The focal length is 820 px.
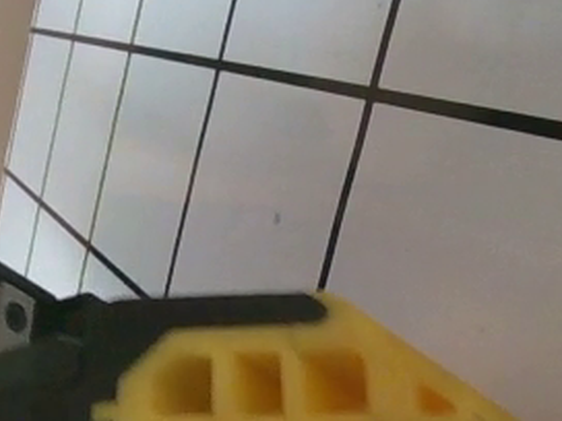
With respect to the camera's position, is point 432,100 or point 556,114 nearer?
point 556,114

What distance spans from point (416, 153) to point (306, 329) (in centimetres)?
9.2

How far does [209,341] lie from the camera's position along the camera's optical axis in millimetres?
131

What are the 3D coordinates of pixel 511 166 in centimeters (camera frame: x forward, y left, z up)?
(18.3, -5.1, 1.0)

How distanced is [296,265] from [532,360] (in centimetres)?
9.4

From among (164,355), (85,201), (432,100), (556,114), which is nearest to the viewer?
(164,355)

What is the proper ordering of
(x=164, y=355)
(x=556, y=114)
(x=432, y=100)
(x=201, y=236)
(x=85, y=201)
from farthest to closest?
(x=85, y=201) → (x=201, y=236) → (x=432, y=100) → (x=556, y=114) → (x=164, y=355)

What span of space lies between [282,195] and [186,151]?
78 millimetres

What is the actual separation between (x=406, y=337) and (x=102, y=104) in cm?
26.7

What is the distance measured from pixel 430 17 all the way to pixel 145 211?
17.8cm

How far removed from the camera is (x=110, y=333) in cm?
13.6

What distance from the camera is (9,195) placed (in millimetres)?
561

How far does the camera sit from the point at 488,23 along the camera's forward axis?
0.644ft

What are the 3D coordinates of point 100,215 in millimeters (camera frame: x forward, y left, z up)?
(404, 90, -3)

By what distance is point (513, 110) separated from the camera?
18.5 centimetres

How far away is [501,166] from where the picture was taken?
18.6 centimetres

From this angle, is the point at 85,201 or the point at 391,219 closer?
the point at 391,219

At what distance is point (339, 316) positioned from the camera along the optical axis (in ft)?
0.433

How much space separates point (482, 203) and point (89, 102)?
0.979 ft

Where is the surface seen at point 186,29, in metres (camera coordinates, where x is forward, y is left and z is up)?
(0.344, 0.039, 0.075)

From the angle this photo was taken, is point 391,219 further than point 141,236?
No

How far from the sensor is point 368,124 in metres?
0.230

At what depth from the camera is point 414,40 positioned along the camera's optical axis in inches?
8.60
